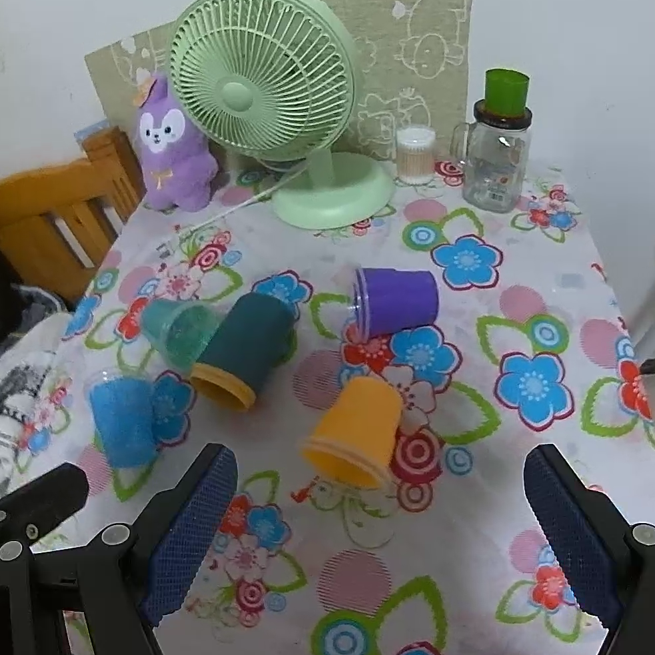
Question: Suppose a person claims the yellow cup @ (350, 444) is farther from the lens than the cotton swab jar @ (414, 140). Is that person right or wrong?
[1] right
[2] wrong
Answer: 2

Question: If the arm must approach the blue cup @ (121, 399) from the side without crossing over the green fan in the image, should it come from the left or right?
[1] left
[2] right
Answer: 1

Question: At a constant speed, which of the yellow cup @ (350, 444) or the cotton swab jar would the camera reach later if heading straight for it?
[1] the cotton swab jar
[2] the yellow cup
Answer: 1

Question: If the picture were mirrored horizontally, on which side of the green fan would the cotton swab jar show up, left or right?
[1] left
[2] right
Answer: 1

Question: A bar sliding in from the right side of the image would reach which one last, the blue cup @ (121, 399) or the cotton swab jar?
[1] the cotton swab jar
[2] the blue cup
Answer: 2

